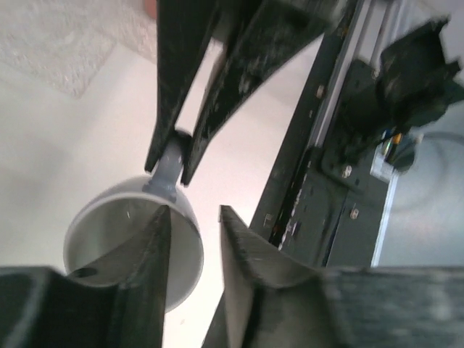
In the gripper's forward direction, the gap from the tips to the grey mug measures 0.012 m.
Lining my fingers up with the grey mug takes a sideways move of 0.044 m to the left.
